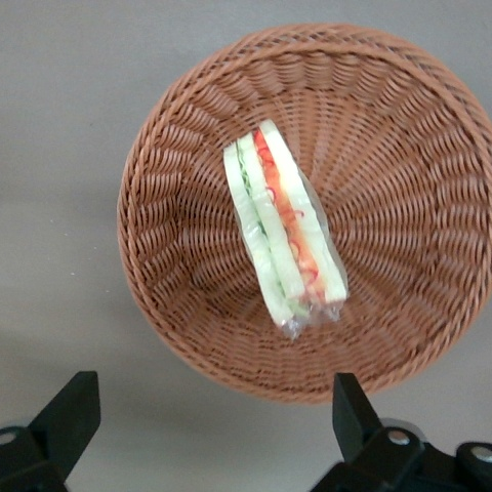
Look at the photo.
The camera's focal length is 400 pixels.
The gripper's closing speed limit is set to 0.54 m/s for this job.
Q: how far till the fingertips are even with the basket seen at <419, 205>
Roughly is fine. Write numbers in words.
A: Eighteen centimetres
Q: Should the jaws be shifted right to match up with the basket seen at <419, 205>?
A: Yes
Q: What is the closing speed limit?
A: 0.54 m/s
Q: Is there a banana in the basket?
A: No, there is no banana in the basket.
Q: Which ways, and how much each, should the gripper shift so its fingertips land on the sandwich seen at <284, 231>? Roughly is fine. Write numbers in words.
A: Right four centimetres / up five centimetres / forward ten centimetres
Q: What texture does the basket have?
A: The basket has a woven, wicker-like texture.
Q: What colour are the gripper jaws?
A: The gripper jaws are black.
